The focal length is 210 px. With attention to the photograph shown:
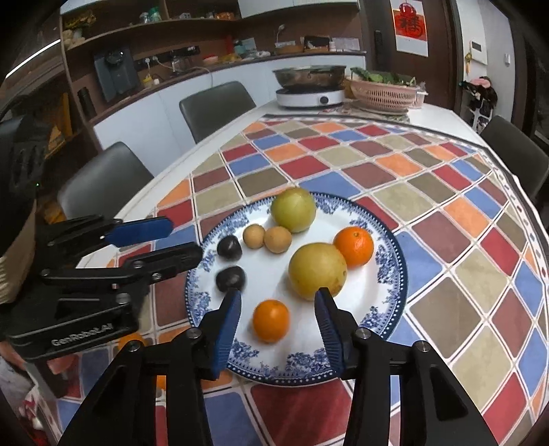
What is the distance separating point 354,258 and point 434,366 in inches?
5.18

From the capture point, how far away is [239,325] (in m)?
0.173

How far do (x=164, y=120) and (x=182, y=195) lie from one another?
83.9cm

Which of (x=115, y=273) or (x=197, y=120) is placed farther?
(x=197, y=120)

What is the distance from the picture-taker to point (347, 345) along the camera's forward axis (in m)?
0.073

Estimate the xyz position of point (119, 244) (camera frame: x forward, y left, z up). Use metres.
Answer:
(0.132, 0.124, -0.006)

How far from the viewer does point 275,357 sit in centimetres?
14.6

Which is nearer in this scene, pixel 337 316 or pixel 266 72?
pixel 337 316

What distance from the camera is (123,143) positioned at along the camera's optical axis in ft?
2.016

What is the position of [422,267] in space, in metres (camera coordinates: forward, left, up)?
(0.182, -0.152, -0.032)

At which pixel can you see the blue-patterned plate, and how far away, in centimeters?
(395, 274), 17.1 centimeters

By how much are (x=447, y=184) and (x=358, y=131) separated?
25.3 centimetres

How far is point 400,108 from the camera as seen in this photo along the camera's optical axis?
1.564ft

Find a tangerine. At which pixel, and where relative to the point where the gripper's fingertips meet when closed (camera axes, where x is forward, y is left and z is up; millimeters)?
(354, 245), offset (50, -67, 28)

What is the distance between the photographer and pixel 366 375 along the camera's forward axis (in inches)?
2.13

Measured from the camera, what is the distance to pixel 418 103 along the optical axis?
23.06 inches

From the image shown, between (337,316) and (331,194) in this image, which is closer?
(337,316)

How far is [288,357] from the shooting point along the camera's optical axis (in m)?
0.144

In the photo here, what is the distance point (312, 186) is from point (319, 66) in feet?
2.286

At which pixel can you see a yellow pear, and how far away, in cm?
(317,269), 15.6 cm

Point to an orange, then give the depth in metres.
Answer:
[270,321], 0.145 metres

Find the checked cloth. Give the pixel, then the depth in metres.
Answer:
(342,164), 0.332 metres
